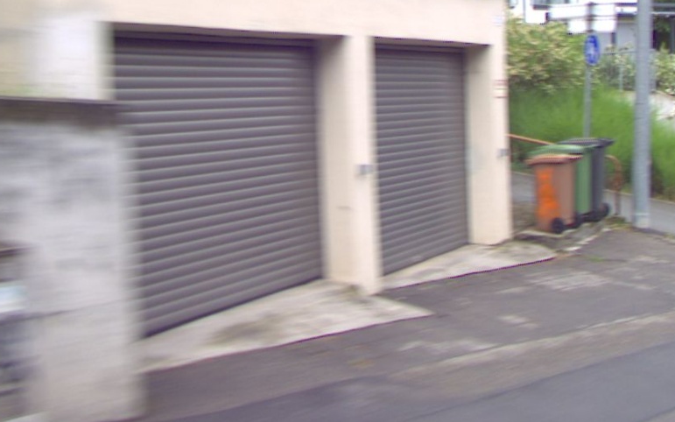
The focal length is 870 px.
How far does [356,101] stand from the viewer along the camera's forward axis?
25.3ft

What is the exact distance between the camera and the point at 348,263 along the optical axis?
7857 millimetres

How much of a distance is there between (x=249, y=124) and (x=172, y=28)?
117 cm

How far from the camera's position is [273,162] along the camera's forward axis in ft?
23.6

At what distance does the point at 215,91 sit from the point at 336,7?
4.87ft

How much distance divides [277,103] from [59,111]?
3.36 m

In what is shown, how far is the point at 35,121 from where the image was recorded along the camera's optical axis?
12.9ft

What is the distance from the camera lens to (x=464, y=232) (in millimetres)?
10443

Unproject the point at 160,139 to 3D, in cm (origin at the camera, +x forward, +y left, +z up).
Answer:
(597, 124, 48)

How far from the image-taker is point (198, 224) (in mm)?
6362

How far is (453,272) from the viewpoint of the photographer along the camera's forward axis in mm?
9077

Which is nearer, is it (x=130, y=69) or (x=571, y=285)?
(x=130, y=69)

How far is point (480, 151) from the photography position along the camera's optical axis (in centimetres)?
1056

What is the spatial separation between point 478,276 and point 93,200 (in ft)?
18.4

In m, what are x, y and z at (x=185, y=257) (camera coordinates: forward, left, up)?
(6.27, 1.11, -0.33)

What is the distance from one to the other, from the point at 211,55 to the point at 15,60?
179 cm

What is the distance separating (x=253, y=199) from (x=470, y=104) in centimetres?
429

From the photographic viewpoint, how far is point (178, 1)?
568cm

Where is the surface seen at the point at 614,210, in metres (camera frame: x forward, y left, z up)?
(12.52, -3.78, 0.03)

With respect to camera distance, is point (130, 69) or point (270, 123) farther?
point (270, 123)

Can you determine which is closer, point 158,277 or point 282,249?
point 158,277

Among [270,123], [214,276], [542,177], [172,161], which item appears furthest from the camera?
[542,177]

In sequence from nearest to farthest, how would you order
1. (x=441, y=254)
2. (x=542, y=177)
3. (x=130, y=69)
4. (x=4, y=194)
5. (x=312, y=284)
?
(x=4, y=194)
(x=130, y=69)
(x=312, y=284)
(x=441, y=254)
(x=542, y=177)
